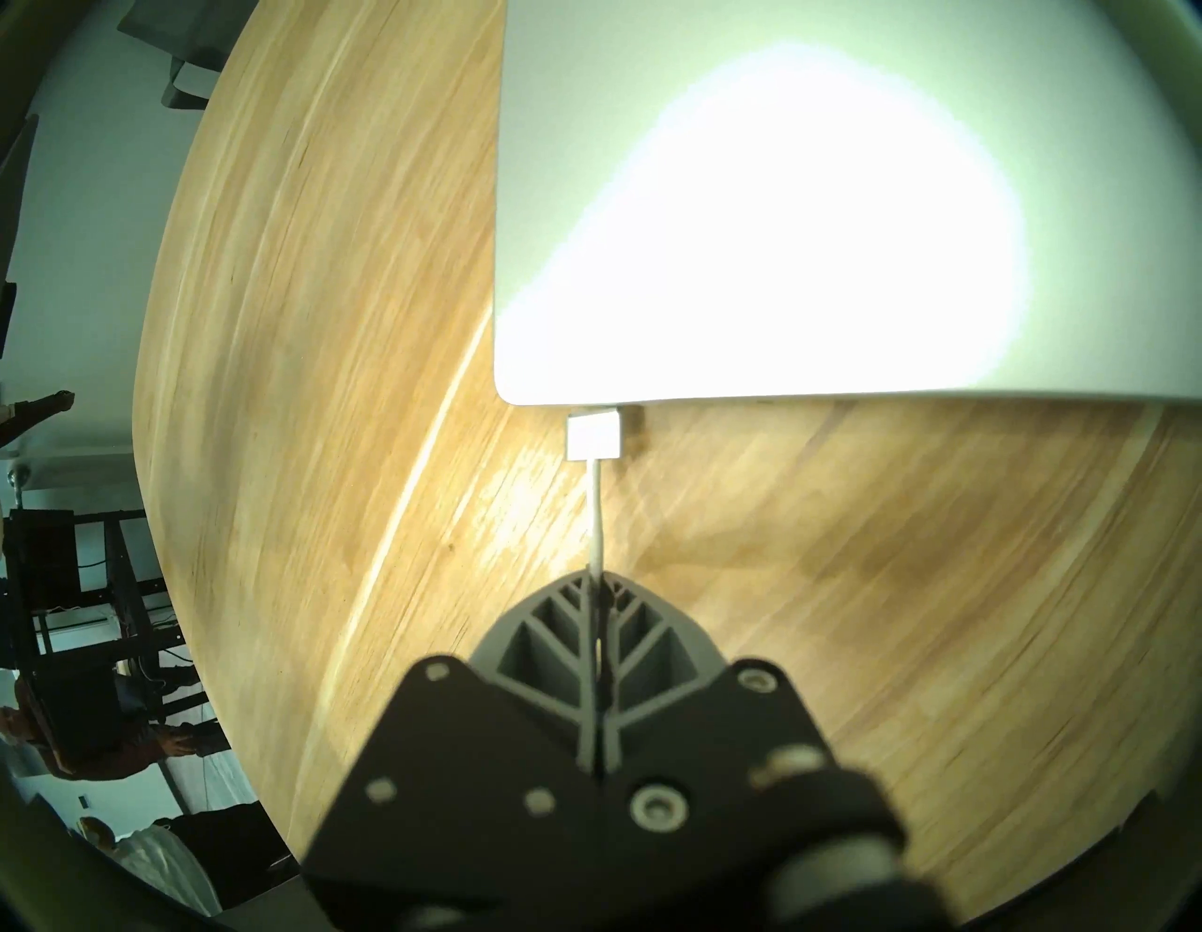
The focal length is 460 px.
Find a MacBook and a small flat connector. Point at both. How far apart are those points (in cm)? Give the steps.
MacBook: pixel (813, 193), depth ≈ 8.8 cm
Small flat connector: pixel (591, 435), depth ≈ 12.2 cm
Gap across the image ≈ 6.7 cm
Depth gap = 12.2 - 8.8 = 3.4 cm
Straight-line distance = √(gap across the image² + depth gap²) = √(6.7² + 3.4²) = 7.5 cm
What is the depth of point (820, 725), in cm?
10.6
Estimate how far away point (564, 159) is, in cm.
11.7
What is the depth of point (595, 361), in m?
0.115
